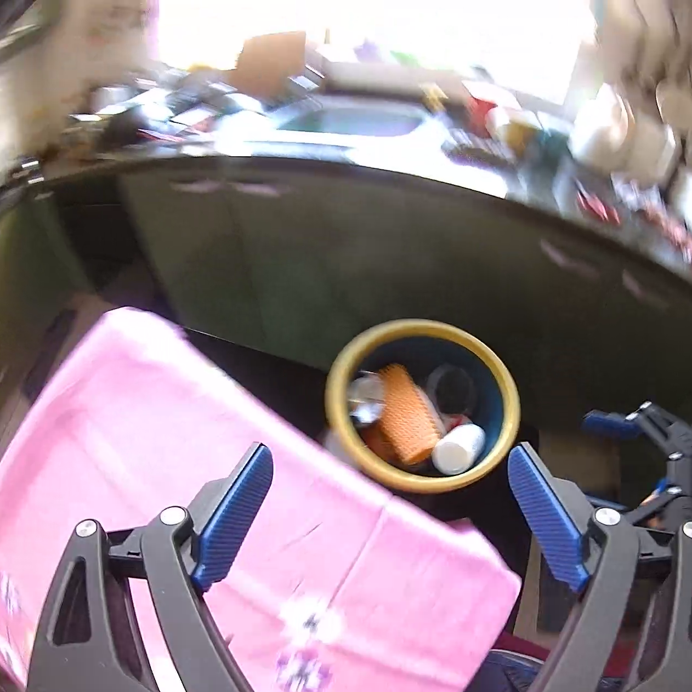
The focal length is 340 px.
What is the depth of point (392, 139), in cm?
57.3
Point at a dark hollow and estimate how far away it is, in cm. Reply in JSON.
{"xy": [451, 387], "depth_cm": 48.4}
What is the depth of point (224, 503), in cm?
8.1
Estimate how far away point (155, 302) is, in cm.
107.1
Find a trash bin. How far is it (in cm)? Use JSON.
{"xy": [508, 434], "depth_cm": 37.7}
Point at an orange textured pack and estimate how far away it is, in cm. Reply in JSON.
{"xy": [409, 420], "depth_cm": 44.6}
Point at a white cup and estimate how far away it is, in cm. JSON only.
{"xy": [459, 448], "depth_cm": 39.8}
